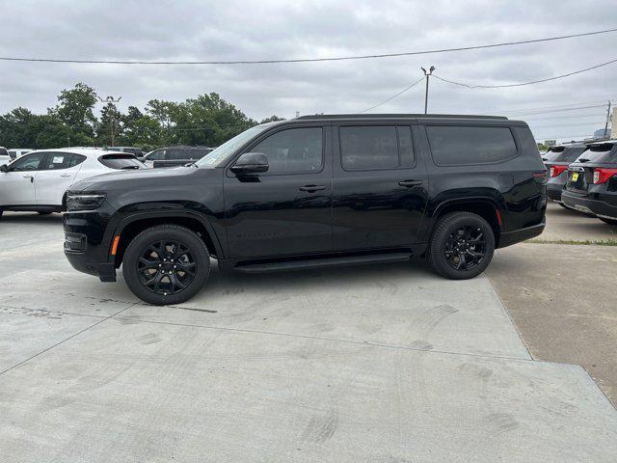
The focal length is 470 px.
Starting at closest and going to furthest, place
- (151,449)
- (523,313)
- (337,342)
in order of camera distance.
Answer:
(151,449)
(337,342)
(523,313)

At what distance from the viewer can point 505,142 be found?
5781 mm

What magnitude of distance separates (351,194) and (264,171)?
968 mm

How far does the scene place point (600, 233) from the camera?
30.1 ft

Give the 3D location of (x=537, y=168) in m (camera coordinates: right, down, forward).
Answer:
(2.79, -0.77, 5.75)

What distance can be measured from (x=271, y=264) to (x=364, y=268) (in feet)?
5.40

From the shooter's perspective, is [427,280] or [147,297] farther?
[427,280]

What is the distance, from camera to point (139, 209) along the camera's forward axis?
181 inches

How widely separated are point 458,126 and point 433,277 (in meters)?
1.84

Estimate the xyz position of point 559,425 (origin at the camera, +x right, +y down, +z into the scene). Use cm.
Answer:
(145, 112, 273)

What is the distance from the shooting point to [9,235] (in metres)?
8.88

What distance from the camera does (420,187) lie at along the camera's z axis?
17.4 ft

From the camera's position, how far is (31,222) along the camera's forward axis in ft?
35.0

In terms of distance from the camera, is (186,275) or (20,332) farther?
(186,275)

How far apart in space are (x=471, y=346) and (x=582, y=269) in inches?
130

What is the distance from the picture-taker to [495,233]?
5.80 metres

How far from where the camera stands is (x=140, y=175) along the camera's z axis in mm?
4809

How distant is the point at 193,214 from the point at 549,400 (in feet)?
11.2

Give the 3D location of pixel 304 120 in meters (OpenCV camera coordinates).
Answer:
(-0.05, -1.21, 5.11)

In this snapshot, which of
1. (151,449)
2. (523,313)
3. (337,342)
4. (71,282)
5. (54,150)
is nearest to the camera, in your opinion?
(151,449)

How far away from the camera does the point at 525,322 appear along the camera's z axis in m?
4.34

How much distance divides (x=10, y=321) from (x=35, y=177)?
22.3 ft

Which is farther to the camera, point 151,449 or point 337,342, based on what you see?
point 337,342
